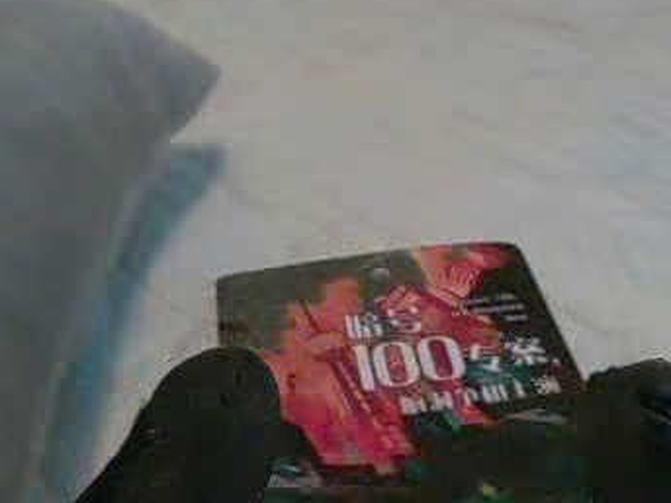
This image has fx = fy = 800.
Depth to the book at (425, 488), please.
[1] 27.8 cm
[2] 16.1 cm
[3] 9.3 cm
Answer: [1] 27.8 cm
What's the distance from my viewpoint to pixel (515, 14)?
[1] 66.8 cm
[2] 31.8 cm
[3] 140.4 cm
Answer: [1] 66.8 cm
From the book at (425, 488), how far is pixel (411, 341)?
[1] 3.8 cm
[2] 7.3 cm
[3] 14.2 cm
[4] 1.9 cm
Answer: [2] 7.3 cm
At what distance from the camera does pixel (599, 245) appear?
[1] 40.9 cm
[2] 66.4 cm
Answer: [1] 40.9 cm
Find the distance between pixel (44, 486) and the camera.
[1] 14.1 cm
[2] 29.0 cm
Answer: [2] 29.0 cm
How much distance separates the camera from pixel (578, 42)?
[1] 62.1 cm
[2] 131.2 cm
[3] 13.9 cm
[4] 29.4 cm
Answer: [1] 62.1 cm
What is the depth value of pixel (313, 194)?
[1] 160.9 cm
[2] 85.5 cm
[3] 24.2 cm
[4] 45.5 cm
Answer: [4] 45.5 cm
